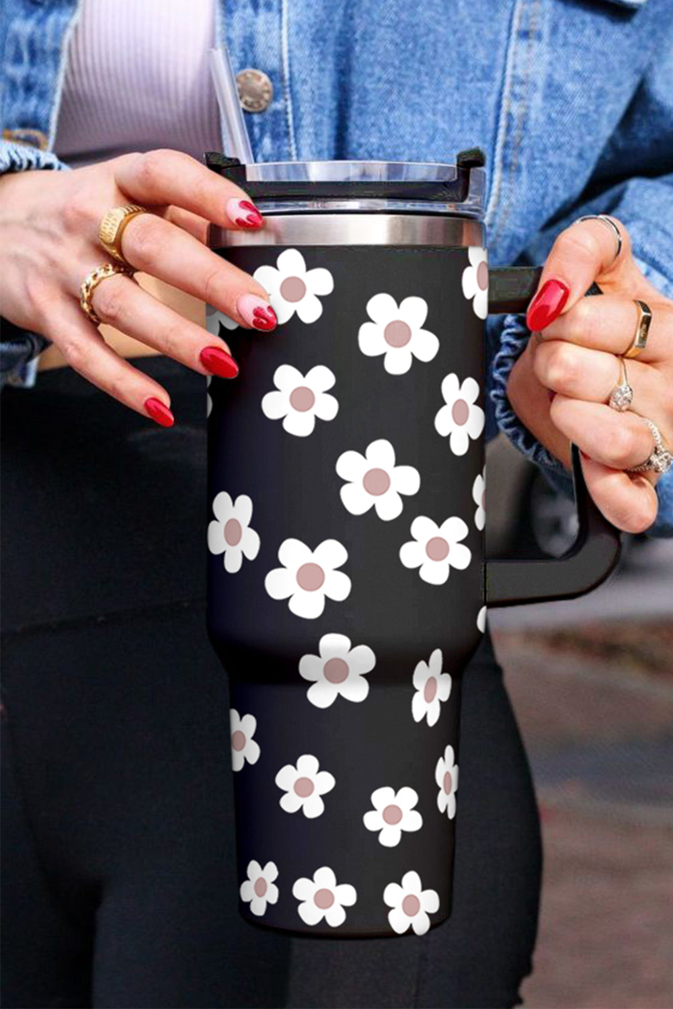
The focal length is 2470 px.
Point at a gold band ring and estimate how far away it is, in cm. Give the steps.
Position in the image: (117, 229)
Endpoints: (108, 254), (128, 203)
Size in the image = sqrt((128 - 108)^2 + (254 - 203)^2) = 55 px
True size: about 1.9 cm
Distance = focal length * true size / size in the image = 2470 * 1.9 / 55 = 85.3 cm
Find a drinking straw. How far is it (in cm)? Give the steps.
Position in the image: (230, 105)
Endpoints: (216, 48), (244, 163)
Size in the image = sqrt((244 - 216)^2 + (163 - 48)^2) = 118 px
True size: about 4.1 cm
Distance = focal length * true size / size in the image = 2470 * 4.1 / 118 = 85.8 cm
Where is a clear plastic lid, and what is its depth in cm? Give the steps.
Position in the image: (362, 185)
Endpoints: (206, 163), (485, 189)
Size in the image = sqrt((485 - 206)^2 + (189 - 163)^2) = 280 px
True size: about 9.1 cm
Distance = focal length * true size / size in the image = 2470 * 9.1 / 280 = 80.3 cm
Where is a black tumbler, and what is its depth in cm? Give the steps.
Position in the image: (358, 533)
Endpoints: (346, 932), (370, 163)
Size in the image = sqrt((370 - 346)^2 + (932 - 163)^2) = 769 px
True size: about 25.3 cm
Distance = focal length * true size / size in the image = 2470 * 25.3 / 769 = 81.3 cm
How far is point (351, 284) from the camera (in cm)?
79.5
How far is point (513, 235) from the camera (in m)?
1.052
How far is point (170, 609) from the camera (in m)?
1.062
